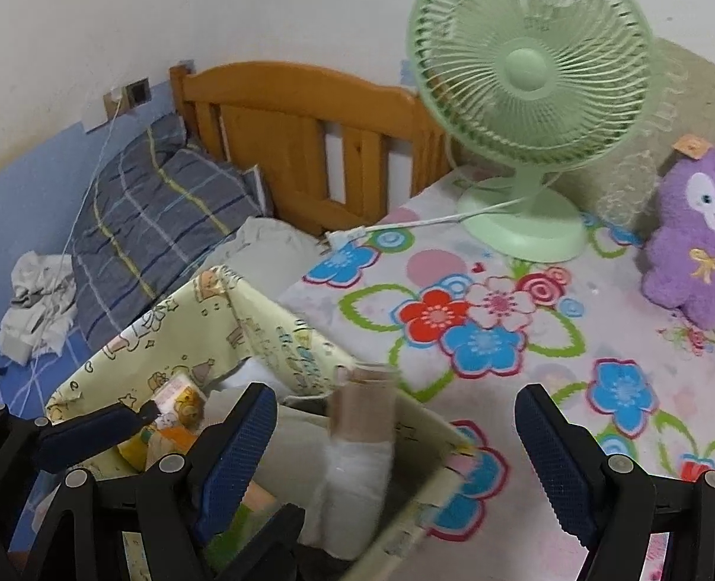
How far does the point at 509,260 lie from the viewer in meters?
0.380

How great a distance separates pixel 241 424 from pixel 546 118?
0.294m

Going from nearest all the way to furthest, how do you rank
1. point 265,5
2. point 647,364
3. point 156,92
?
1. point 647,364
2. point 265,5
3. point 156,92

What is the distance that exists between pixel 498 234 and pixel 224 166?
739 millimetres

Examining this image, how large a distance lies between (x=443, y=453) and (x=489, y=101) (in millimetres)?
264

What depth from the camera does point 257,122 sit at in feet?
2.621

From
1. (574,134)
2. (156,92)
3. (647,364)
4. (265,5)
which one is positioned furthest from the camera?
(156,92)

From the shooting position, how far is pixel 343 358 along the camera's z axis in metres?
0.182

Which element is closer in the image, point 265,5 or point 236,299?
point 236,299

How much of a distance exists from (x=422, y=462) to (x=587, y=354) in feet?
0.698

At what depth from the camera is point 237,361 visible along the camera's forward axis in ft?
0.904

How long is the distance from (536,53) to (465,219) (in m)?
0.237

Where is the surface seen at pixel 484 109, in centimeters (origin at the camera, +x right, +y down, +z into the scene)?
(10.3, -15.4, 26.8)

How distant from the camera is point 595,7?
161 mm

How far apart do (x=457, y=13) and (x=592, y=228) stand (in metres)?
0.347

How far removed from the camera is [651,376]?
256mm

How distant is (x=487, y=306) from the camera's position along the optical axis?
332 mm

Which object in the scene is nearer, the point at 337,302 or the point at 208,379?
the point at 208,379

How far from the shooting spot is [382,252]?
0.394 meters

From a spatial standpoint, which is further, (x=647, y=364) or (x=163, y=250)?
(x=163, y=250)

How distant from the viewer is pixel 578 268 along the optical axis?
0.366 m

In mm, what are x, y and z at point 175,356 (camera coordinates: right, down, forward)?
(-127, 44, 228)

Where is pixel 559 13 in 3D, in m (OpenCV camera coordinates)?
(0.141, -0.206, 0.179)
